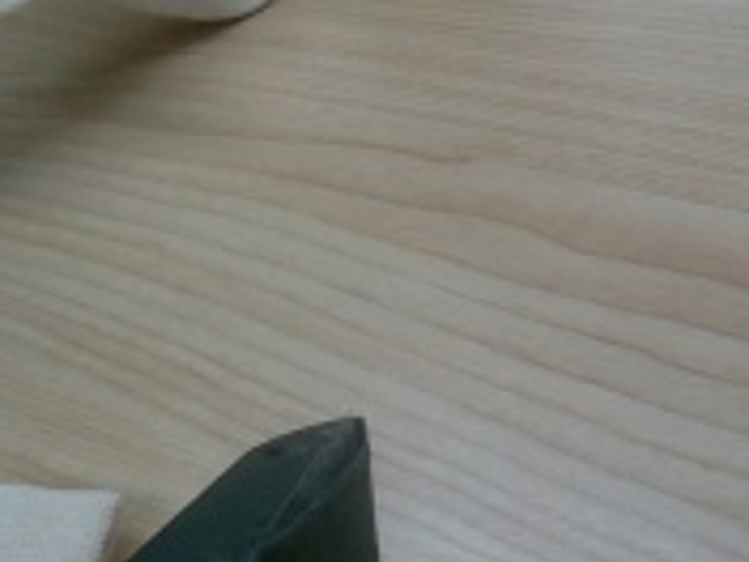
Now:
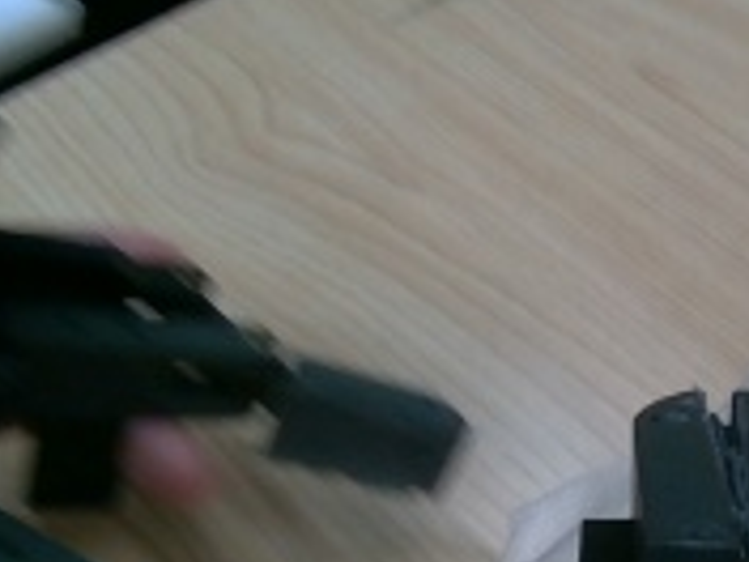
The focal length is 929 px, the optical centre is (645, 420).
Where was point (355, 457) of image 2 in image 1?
moved
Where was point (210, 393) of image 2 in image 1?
moved
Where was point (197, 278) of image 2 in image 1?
moved
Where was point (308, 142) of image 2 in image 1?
out of view
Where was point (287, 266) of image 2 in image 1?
out of view
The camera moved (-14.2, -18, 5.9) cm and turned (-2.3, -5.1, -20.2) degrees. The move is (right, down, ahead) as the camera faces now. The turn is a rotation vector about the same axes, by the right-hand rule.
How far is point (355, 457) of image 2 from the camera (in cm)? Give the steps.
In image 1: it moved, so can't triangulate
Depth ≈ 20.0 cm
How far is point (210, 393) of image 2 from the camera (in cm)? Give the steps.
In image 1: it moved, so can't triangulate
Depth ≈ 18.5 cm
